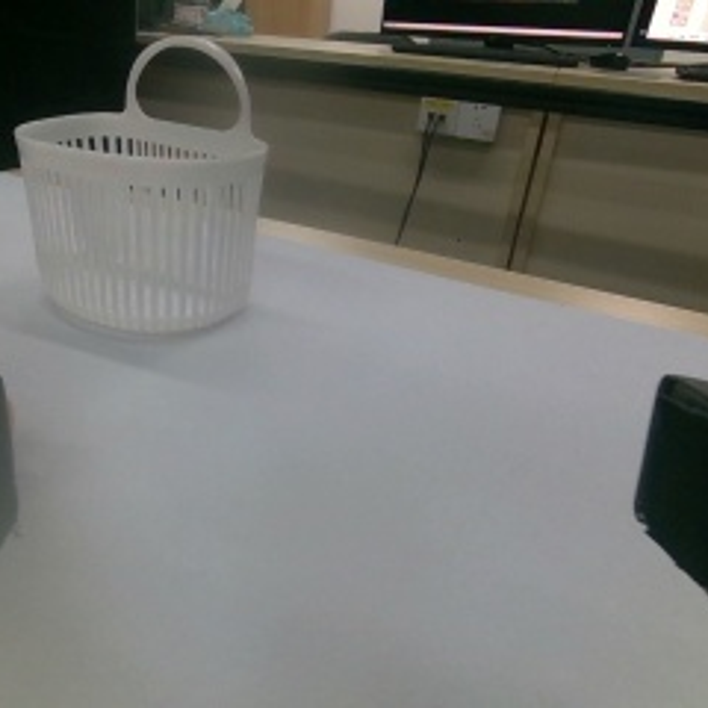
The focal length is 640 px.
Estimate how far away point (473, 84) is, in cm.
134.7
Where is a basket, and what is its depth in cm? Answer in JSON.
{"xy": [143, 184], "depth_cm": 29.7}
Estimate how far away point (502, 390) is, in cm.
31.0
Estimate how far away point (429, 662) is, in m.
0.18
